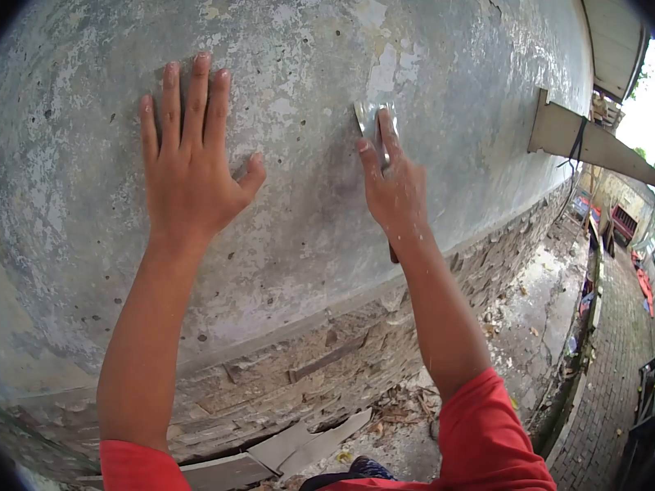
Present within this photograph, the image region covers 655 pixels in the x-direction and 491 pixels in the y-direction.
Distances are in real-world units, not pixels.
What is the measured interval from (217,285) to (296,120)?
211 mm

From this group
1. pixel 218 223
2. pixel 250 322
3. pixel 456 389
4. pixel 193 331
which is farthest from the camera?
pixel 250 322

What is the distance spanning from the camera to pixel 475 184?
0.51 meters

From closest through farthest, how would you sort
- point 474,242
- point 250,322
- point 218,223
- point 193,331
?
point 218,223, point 193,331, point 250,322, point 474,242

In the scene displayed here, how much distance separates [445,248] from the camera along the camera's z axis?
0.60 m

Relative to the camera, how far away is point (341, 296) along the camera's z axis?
0.45 m

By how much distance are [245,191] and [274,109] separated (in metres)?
0.08

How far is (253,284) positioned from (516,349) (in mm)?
2222

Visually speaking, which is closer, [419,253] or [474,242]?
[419,253]

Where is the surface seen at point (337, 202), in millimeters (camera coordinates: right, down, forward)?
(13, -55, 323)

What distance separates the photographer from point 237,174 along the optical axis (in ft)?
0.76

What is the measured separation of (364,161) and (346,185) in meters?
0.05

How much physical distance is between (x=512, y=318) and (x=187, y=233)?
2532 millimetres

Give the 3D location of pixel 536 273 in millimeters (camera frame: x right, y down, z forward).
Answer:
(2554, 338, 2276)

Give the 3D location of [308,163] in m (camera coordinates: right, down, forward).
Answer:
(-0.021, -0.090, 0.266)

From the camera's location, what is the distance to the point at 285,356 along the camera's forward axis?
424mm

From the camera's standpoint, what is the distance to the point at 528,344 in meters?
1.56

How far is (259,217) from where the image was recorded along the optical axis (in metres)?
0.27

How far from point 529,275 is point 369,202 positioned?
120.36 inches

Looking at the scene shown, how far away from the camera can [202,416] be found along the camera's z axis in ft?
1.32

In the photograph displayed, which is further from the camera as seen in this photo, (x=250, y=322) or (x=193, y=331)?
(x=250, y=322)

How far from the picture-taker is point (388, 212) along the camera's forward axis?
0.862 ft

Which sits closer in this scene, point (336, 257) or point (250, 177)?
point (250, 177)
